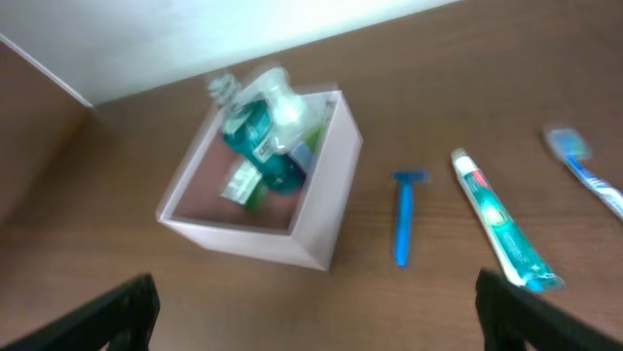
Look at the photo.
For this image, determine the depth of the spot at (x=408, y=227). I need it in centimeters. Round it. 33 cm
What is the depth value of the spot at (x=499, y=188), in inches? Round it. 13 in
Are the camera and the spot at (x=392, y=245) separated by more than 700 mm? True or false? False
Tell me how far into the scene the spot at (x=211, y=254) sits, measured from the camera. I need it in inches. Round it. 17 in
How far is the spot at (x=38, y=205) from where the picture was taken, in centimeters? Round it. 75 cm
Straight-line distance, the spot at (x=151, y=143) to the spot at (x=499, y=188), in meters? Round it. 0.66 m
